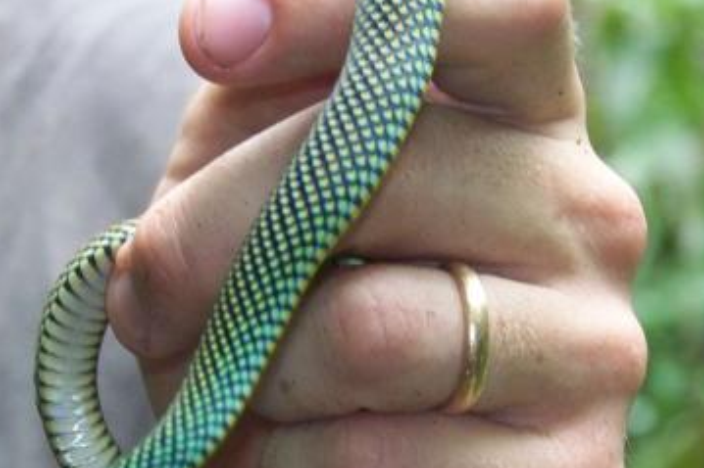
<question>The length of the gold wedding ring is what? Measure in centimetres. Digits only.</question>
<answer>2.1</answer>
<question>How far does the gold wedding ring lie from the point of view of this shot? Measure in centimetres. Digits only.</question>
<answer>34.6</answer>
